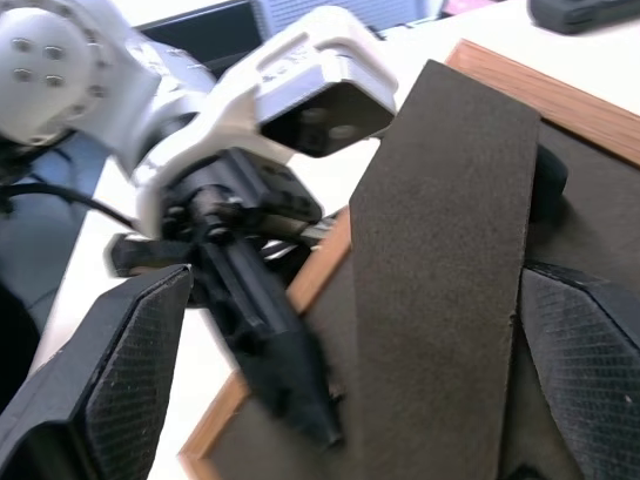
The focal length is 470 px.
1. Need to know how much deeper the spot at pixel 278,356 is than the spot at pixel 376,339. Give it in centimeters. Digits only.
2.2
2. Along the viewing direction, how far away is the spot at pixel 228,140, in centimeters? Digits only.
15.8
3. How far does the spot at pixel 217,112 sit from the spot at pixel 145,175, in centimeters? Digits only.
3.6
